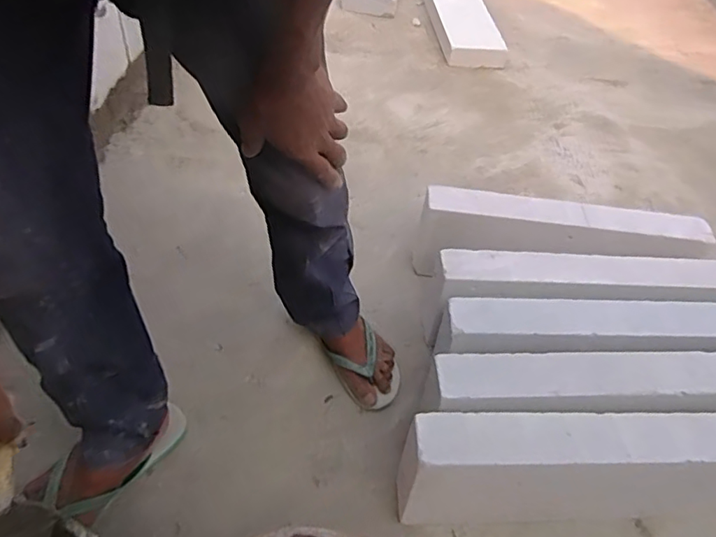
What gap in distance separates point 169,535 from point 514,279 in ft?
2.12

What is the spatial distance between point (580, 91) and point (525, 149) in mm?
400

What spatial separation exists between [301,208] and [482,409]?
38.0cm

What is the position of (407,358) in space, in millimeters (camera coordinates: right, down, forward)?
(96, 161, 1051)

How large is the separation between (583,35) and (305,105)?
176.5 centimetres

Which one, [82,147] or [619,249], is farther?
[619,249]

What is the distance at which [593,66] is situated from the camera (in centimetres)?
178.1

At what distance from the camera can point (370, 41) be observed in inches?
70.75

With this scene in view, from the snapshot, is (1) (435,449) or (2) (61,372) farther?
(1) (435,449)

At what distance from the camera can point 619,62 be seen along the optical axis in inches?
70.43

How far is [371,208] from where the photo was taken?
130.0cm

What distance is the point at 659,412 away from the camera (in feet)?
2.64

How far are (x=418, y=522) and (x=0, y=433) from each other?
57.7 cm

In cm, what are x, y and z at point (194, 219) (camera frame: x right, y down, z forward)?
(-34.6, -11.0, 122.9)

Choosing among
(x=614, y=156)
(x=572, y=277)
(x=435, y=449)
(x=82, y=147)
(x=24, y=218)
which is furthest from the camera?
(x=614, y=156)

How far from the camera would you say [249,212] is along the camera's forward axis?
1226 mm

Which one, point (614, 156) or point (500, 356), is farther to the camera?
point (614, 156)

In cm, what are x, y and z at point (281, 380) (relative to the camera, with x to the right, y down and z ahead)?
(-13.1, 19.2, 103.2)

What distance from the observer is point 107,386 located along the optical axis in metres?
0.75

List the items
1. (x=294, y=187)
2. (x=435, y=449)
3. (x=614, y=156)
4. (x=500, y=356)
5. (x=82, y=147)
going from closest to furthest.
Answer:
(x=82, y=147) < (x=294, y=187) < (x=435, y=449) < (x=500, y=356) < (x=614, y=156)

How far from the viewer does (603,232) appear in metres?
1.05

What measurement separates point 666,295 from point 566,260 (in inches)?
7.28

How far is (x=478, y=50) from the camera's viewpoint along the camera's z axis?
5.697 feet
